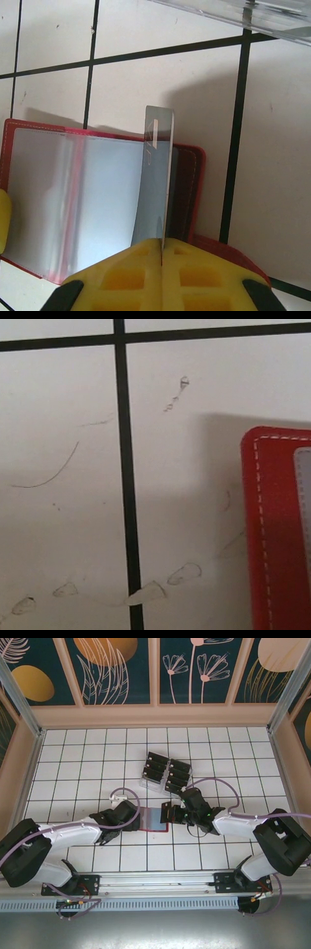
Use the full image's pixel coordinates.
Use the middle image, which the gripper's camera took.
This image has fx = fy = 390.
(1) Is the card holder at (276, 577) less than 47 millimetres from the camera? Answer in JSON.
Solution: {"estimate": false}
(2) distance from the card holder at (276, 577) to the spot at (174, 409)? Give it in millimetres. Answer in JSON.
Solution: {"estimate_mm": 60}
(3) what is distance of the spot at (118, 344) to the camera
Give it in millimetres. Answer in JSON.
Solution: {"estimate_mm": 133}
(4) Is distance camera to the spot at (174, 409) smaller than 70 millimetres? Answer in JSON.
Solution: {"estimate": false}
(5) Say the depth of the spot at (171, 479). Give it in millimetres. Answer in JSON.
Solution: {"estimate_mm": 123}
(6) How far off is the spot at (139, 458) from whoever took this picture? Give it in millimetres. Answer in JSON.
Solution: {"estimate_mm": 124}
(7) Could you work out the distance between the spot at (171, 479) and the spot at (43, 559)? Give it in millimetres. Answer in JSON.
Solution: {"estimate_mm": 46}
